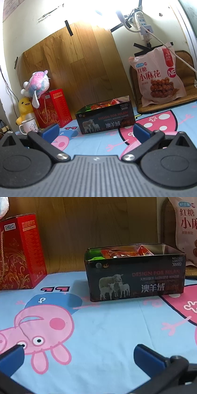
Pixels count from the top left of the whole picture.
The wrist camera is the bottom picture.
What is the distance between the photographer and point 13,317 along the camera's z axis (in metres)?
0.316

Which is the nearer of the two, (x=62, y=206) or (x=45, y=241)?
(x=62, y=206)

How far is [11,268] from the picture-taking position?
416 mm

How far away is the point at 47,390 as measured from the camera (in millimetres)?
177

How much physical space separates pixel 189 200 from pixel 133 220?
0.182m

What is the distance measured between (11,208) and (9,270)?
21.1 cm

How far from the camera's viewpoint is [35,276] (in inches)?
17.45

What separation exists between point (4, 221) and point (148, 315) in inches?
15.18

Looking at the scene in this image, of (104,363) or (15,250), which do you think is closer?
(104,363)

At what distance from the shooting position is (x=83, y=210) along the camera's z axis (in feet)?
1.486

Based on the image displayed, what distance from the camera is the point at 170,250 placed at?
380 mm

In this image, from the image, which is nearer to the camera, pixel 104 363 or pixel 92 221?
pixel 104 363

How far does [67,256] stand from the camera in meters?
0.530

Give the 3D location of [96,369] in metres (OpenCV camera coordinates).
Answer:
(0.000, 0.091, 0.202)

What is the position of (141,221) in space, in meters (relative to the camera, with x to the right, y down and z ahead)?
(0.128, -0.218, 0.472)

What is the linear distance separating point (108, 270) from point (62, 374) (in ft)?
0.633

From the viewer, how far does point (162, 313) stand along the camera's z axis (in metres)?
0.287

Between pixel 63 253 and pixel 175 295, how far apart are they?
0.351 metres

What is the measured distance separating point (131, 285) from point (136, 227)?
0.247 metres

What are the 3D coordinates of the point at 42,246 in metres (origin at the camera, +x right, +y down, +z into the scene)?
(-0.171, -0.155, 0.512)

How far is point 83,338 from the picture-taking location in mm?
254

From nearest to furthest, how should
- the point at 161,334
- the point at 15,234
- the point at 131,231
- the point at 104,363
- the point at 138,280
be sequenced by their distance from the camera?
1. the point at 104,363
2. the point at 161,334
3. the point at 138,280
4. the point at 15,234
5. the point at 131,231

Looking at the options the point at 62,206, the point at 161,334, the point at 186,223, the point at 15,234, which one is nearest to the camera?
the point at 161,334
